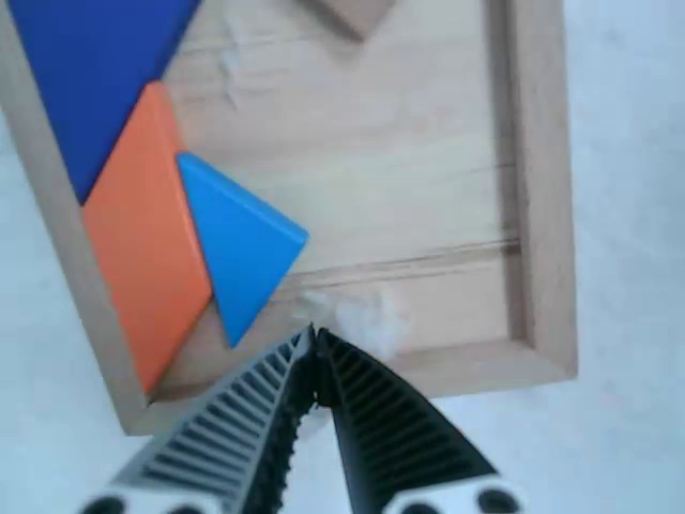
Comparing the dark blue triangle at column 102, row 64 and pixel column 504, row 427, the smaller distance from the camera belongs to the dark blue triangle at column 102, row 64.
Comparing pixel column 412, row 392 and pixel column 112, row 437, the smaller distance from the camera belongs to pixel column 412, row 392.
Comparing pixel column 241, row 404 and pixel column 559, row 372, the smaller distance from the camera belongs to pixel column 241, row 404.
